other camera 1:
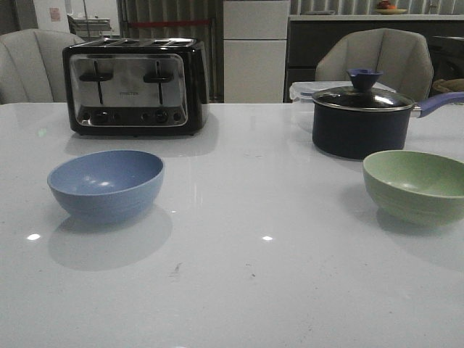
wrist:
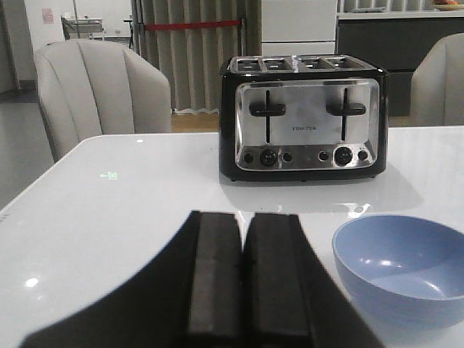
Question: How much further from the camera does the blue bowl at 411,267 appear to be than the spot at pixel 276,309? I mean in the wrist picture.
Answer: 35 centimeters.

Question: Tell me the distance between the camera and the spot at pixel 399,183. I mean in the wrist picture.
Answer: 65 centimeters.

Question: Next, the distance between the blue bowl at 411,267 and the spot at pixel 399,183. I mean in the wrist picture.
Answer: 25 centimeters.

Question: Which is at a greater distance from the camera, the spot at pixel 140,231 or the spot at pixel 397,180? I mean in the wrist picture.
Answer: The spot at pixel 397,180.

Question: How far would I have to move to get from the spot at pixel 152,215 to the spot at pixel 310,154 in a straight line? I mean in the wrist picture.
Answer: 25 centimeters.

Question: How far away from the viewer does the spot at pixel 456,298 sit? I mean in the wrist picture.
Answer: 31 centimeters.

